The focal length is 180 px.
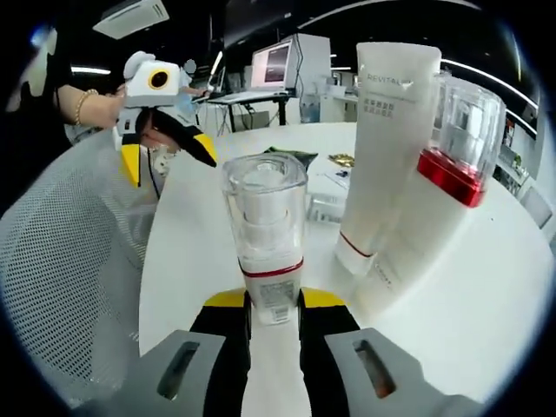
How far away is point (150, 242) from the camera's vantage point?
0.200 m

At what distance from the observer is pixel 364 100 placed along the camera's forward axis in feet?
0.300

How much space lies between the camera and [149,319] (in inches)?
4.70

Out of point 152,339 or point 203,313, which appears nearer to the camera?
point 203,313

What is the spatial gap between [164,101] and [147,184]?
0.177 metres

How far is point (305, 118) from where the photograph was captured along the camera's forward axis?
372.3cm

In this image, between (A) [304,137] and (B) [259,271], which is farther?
(A) [304,137]

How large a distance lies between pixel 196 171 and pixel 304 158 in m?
0.233

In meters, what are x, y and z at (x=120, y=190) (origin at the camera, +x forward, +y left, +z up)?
(0.227, 0.262, 0.031)

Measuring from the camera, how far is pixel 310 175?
1.038 feet

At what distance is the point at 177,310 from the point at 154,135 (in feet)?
0.731

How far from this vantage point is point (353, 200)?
0.130 meters

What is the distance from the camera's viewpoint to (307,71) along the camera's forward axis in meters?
3.398

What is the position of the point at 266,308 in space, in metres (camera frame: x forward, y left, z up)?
(0.092, 0.005, -0.055)

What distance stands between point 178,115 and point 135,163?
0.332ft

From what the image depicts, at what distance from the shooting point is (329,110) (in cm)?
323.4

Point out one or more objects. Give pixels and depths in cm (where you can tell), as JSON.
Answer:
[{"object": "red collar", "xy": [443, 174]}, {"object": "tall white tube", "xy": [387, 148], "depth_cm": 9.0}, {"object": "clear cap", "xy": [265, 234]}]

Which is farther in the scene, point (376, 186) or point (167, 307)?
point (167, 307)
